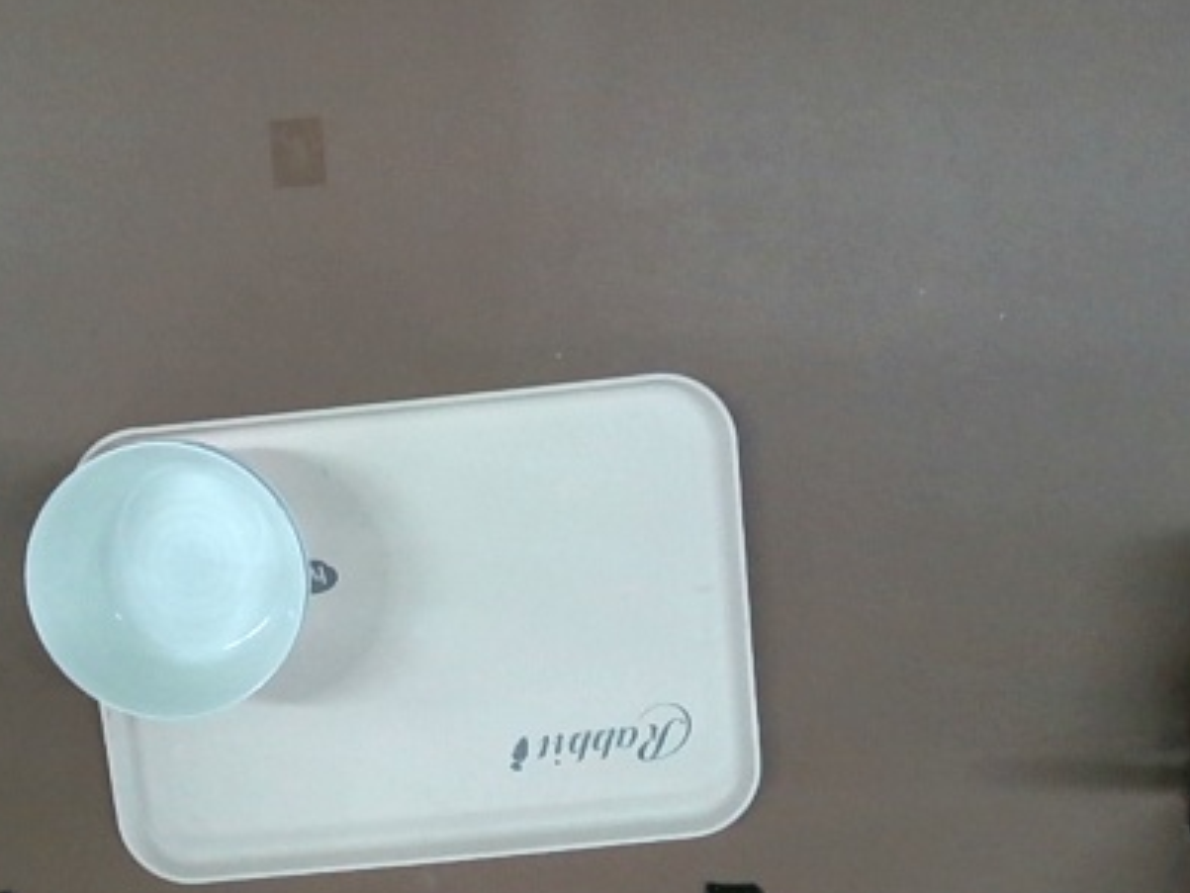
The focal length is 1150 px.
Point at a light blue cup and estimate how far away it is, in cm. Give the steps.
Location: (170, 574)
Edge pixels: (104, 453), (230, 705)
Size in the image = √((230 - 104)² + (705 - 453)²) = 282 px
Real size ≈ 12.1 cm
Depth = focal length × real size / size in the image = 1150 × 12.1 / 282 = 49.3 cm
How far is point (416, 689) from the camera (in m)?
0.545
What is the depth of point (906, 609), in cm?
53.6
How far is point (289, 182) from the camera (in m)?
0.519
